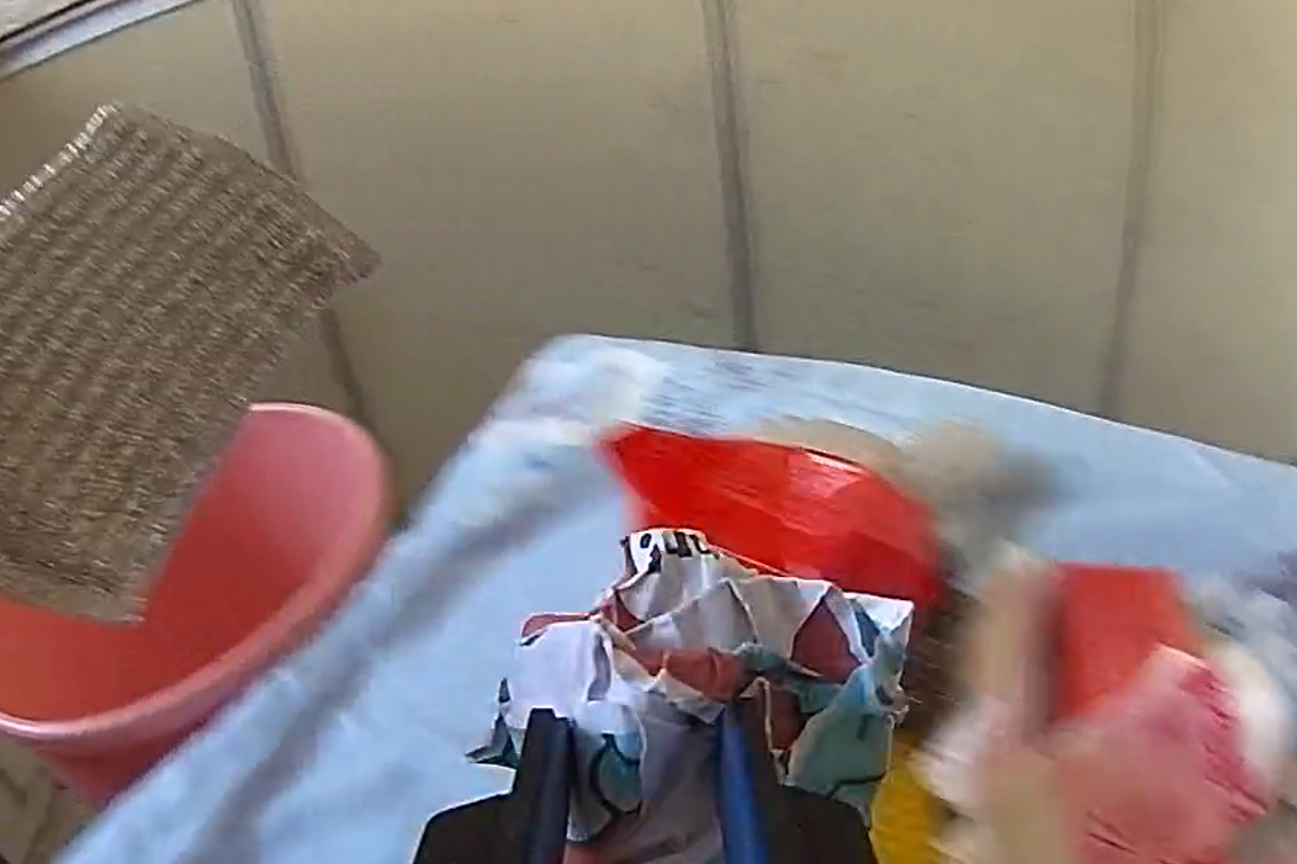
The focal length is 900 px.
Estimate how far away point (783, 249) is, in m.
0.784
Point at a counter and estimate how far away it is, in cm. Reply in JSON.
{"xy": [289, 823], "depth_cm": 25.0}
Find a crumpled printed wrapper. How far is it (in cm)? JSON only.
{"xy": [711, 662], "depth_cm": 12.9}
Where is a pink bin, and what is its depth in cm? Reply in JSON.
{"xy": [171, 646], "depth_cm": 45.8}
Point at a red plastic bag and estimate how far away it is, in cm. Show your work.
Pixel: (767, 488)
Edge pixels: (617, 475), (940, 543)
Apparent size = sqrt((940 - 617)^2 + (543 - 475)^2) = 330 px
Physical size: about 8.5 cm
Depth = focal length * physical size / apparent size = 900 * 8.5 / 330 = 23.2 cm
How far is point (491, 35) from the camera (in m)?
0.663
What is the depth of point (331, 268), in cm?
20.6
